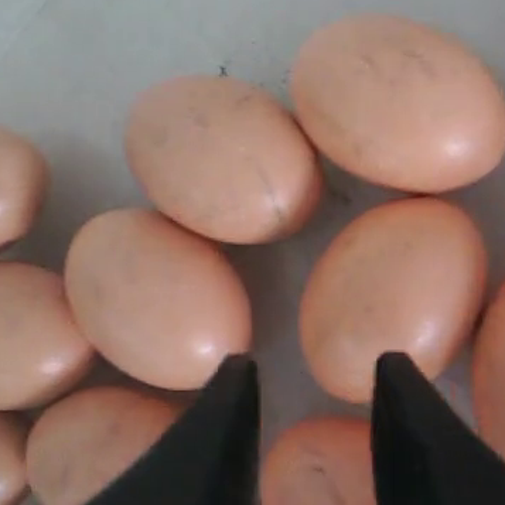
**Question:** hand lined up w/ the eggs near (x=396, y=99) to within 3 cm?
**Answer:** nope

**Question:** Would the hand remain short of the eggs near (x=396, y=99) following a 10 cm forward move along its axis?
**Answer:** nope

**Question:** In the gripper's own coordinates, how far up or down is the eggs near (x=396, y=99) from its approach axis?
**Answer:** 4.1 cm up

